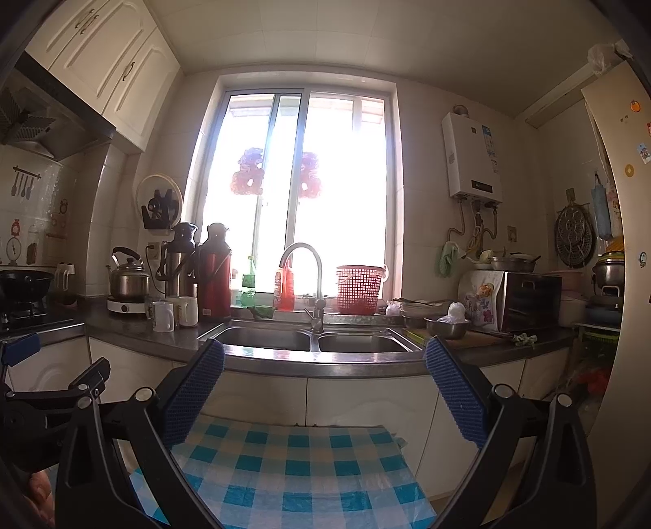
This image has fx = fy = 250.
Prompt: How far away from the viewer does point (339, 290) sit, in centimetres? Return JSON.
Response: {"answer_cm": 115.1}

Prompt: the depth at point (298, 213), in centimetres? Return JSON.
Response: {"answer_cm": 131.8}

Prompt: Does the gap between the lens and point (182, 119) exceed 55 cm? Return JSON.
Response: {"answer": true}

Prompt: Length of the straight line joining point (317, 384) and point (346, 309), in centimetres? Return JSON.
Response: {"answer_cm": 53.9}

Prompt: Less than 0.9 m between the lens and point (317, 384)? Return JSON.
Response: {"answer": true}

